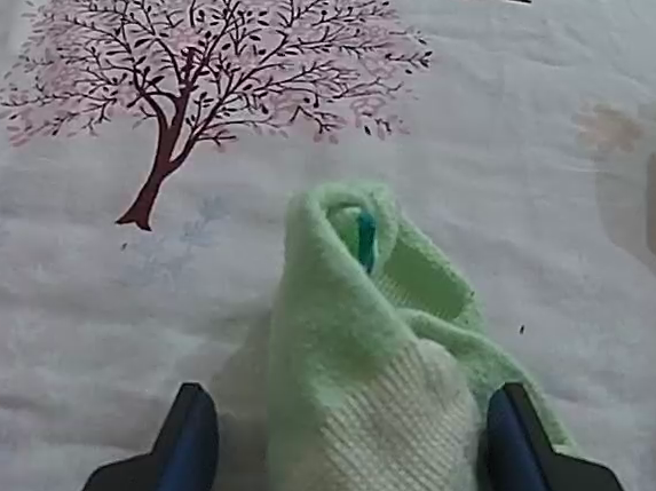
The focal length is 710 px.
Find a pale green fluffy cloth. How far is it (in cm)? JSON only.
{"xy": [387, 370], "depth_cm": 10.5}
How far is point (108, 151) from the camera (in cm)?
16.6
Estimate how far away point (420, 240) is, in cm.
13.4
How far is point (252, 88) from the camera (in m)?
0.185
